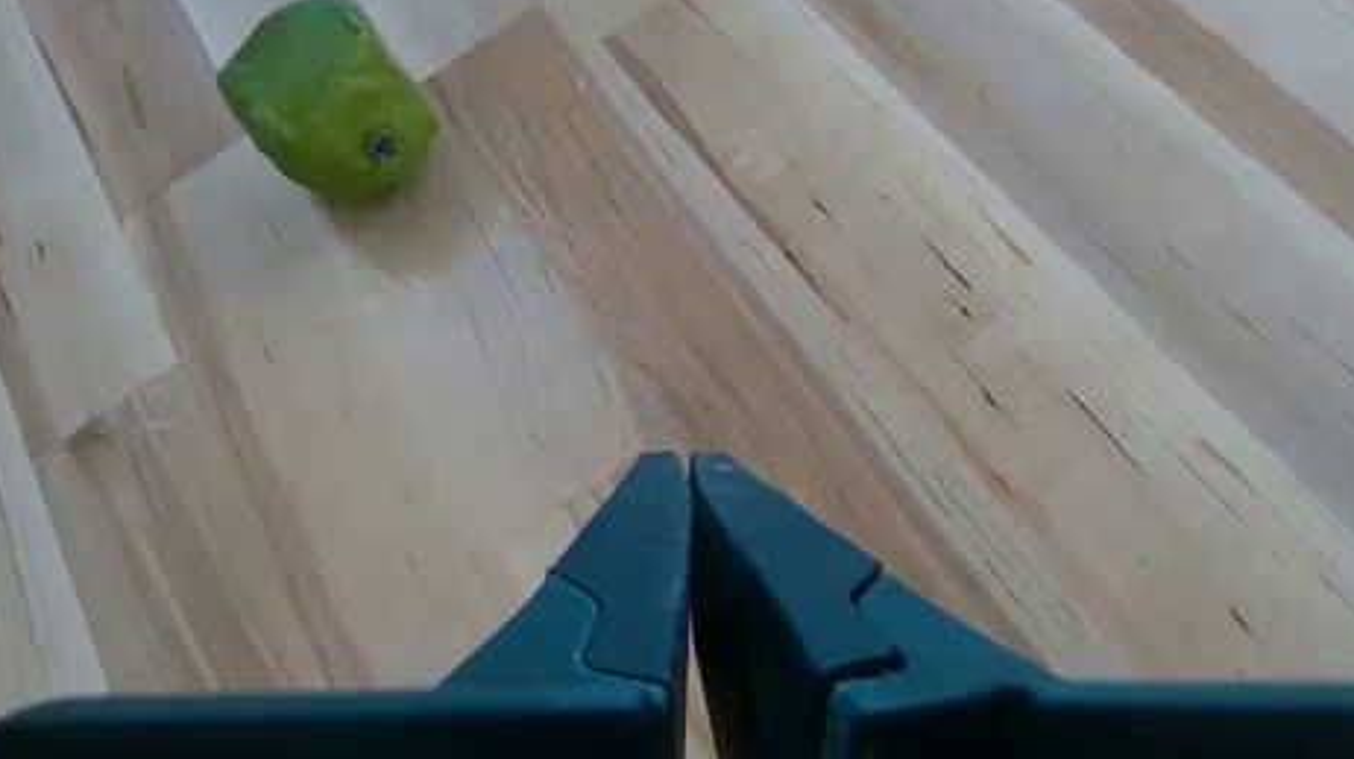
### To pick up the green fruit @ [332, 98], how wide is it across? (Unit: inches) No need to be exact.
roughly 2 inches

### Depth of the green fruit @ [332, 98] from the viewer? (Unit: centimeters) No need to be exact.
I'd say 21 centimeters.

